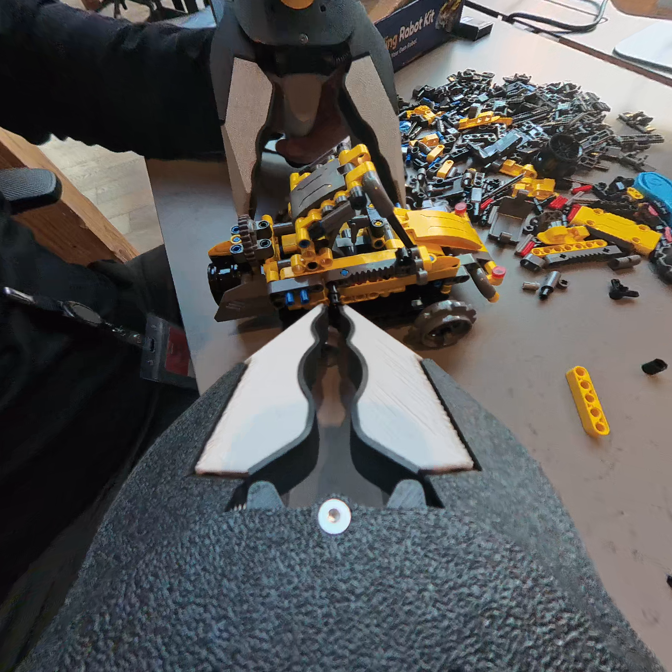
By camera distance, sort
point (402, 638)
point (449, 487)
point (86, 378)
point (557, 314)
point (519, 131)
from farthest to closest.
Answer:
point (519, 131), point (86, 378), point (557, 314), point (449, 487), point (402, 638)

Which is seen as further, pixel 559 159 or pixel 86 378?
pixel 559 159

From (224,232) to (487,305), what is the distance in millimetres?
232

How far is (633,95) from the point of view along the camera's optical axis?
1.049 feet

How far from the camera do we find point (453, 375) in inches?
7.17

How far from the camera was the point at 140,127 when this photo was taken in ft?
0.941

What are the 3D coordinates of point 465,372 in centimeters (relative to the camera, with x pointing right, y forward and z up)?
(8.4, 18.2, -2.4)

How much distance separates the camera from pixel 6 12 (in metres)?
0.236

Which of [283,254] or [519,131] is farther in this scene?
[519,131]

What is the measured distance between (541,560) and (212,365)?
193 mm

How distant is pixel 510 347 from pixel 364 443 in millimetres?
162

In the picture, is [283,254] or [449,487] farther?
[283,254]

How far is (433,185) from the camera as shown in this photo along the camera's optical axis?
261 mm

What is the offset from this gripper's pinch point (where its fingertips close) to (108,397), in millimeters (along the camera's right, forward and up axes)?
(-187, 80, -65)

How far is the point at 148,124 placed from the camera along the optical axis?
0.284m

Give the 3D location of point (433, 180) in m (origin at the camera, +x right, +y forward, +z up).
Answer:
(0.094, 0.272, 0.150)

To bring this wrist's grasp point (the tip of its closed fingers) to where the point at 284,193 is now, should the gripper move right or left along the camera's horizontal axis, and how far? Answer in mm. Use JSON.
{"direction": "left", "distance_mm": 51}

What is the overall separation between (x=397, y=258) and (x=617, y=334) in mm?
165

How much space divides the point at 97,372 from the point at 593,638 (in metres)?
0.295

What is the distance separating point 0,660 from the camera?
0.192 metres

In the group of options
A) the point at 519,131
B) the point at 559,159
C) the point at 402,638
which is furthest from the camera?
the point at 519,131

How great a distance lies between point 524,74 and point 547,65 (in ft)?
0.137

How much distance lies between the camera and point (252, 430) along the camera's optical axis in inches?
2.84

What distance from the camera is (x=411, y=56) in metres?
0.394

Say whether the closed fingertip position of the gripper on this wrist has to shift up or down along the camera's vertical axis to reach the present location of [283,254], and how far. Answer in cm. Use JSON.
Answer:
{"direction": "up", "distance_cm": 3.3}

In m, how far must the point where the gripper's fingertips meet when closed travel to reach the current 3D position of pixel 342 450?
0.082

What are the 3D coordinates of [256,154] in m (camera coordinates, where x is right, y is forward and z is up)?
(-0.049, 0.175, 0.113)
